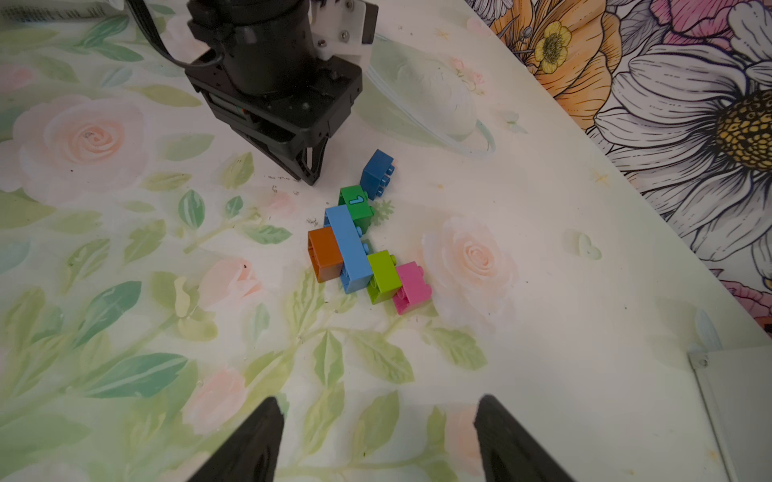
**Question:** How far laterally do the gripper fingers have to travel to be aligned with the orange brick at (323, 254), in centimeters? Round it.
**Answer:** left: 4 cm

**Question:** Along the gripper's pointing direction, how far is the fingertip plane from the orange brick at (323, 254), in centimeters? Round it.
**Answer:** ~12 cm

